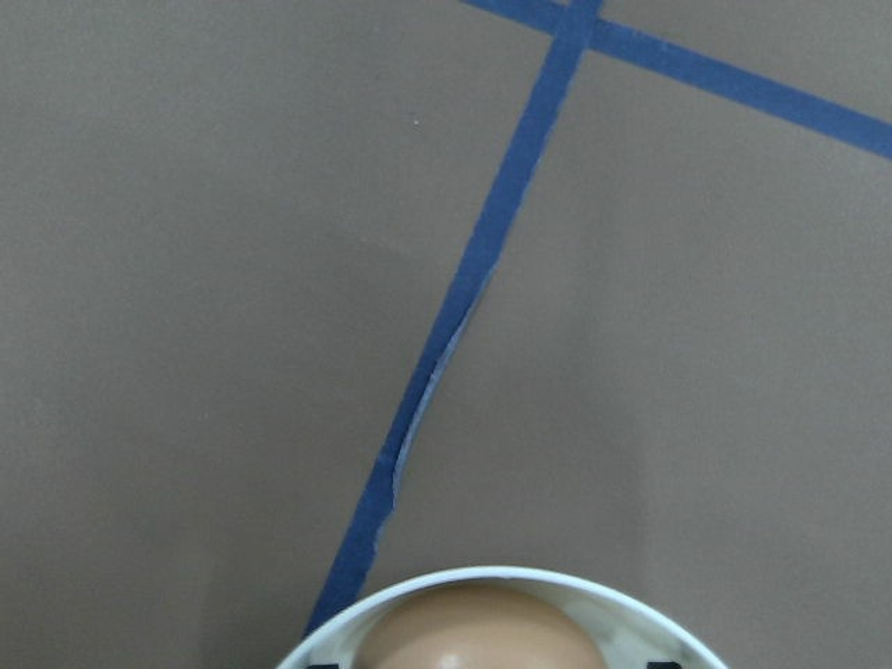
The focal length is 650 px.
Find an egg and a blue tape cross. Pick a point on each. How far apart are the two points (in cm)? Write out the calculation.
Egg: pixel (463, 626), depth: about 14.2 cm
Blue tape cross: pixel (354, 558), depth: about 17.9 cm
Difference in the image plane: about 2.9 cm
Depth difference = 17.9 - 14.2 = 3.7 cm
Straight-line distance = sqrt(difference in the image plane^2 + depth difference^2) = sqrt(2.9^2 + 3.7^2) = 4.7 cm
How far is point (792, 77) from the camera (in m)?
0.190
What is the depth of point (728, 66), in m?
0.191
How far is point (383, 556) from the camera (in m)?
0.179
